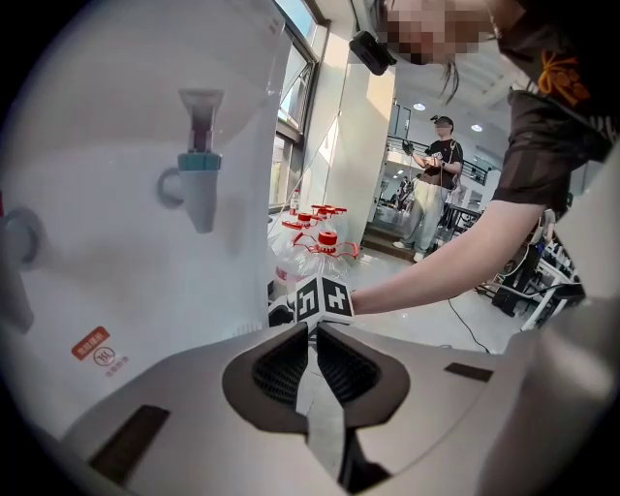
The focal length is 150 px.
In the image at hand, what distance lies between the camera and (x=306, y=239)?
527 mm

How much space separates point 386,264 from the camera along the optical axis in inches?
60.74

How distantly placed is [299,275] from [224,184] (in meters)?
0.432

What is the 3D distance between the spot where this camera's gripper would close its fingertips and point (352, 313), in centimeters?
9.8

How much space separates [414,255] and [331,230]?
1.454 m

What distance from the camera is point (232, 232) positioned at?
128 millimetres

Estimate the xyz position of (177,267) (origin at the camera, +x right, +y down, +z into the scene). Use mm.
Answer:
(-106, 14, 91)

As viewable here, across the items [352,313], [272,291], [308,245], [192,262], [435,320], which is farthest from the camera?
[435,320]

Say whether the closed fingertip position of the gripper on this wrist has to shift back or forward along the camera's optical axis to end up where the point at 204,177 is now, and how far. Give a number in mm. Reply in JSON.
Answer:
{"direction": "back", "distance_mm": 47}

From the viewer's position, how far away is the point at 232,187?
4.29 inches

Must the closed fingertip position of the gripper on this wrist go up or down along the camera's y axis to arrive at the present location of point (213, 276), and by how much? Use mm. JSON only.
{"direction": "up", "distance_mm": 27}

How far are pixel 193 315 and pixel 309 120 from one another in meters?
1.530

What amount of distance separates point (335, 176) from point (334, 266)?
95.8 centimetres

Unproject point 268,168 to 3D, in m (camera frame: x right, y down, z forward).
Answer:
(-0.045, -0.085, 0.137)

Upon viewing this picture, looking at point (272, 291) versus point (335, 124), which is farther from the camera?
point (335, 124)

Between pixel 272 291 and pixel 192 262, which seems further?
pixel 272 291

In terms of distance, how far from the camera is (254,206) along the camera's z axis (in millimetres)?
141

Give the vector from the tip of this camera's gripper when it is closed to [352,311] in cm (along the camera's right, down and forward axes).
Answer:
(4.8, 3.3, 8.1)

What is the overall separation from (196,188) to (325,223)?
803 millimetres

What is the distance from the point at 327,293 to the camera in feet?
0.612

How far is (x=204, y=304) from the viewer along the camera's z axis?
0.415ft

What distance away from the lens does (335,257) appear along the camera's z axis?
1.585ft

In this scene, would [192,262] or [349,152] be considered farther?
[349,152]

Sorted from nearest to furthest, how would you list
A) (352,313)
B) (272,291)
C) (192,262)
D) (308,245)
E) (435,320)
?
(192,262) < (352,313) < (308,245) < (272,291) < (435,320)

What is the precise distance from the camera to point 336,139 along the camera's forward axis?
104.3 cm

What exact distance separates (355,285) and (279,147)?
136.4 cm

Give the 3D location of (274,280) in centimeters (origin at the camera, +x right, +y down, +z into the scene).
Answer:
(-19.8, 16.4, 75.4)
